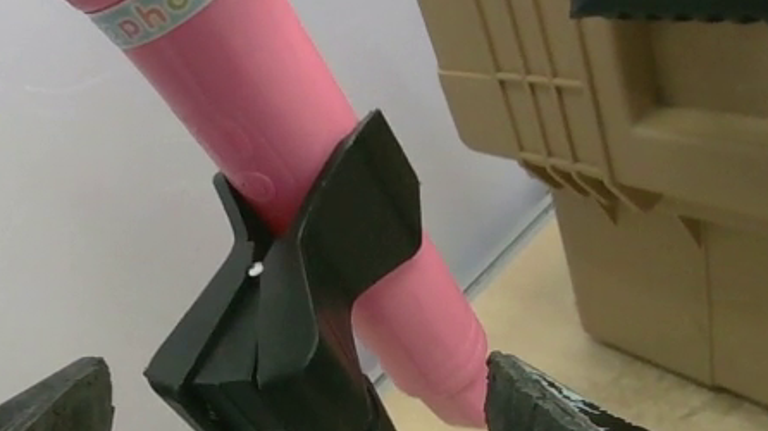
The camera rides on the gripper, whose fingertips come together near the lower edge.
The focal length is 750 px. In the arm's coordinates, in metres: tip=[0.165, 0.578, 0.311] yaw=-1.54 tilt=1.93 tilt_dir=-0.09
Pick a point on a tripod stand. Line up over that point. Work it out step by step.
Tripod stand: pixel (255, 374)
Going straight down, the gripper lands at: (288, 415)
Error right in the image ≈ -0.002 m
Error up in the image ≈ -0.002 m
Image right, in the arm's axes = (cos(yaw), sin(yaw)) = (cos(-1.54), sin(-1.54)) = (0.031, -1.000)
Image up, in the arm's axes = (-sin(yaw), cos(yaw)) = (1.000, 0.031)
Move = error right × image right + error up × image up = -0.002 × (0.031, -1.000) + (-0.002) × (1.000, 0.031) = (-0.002, 0.002) m
Target = tip + move = (0.165, 0.578) + (-0.002, 0.002) = (0.163, 0.580) m
Distance to move = √((-0.002)² + 0.002²) = 0.003 m
Already lined up (within 0.02 m)? 0.003 < 0.02, so yes
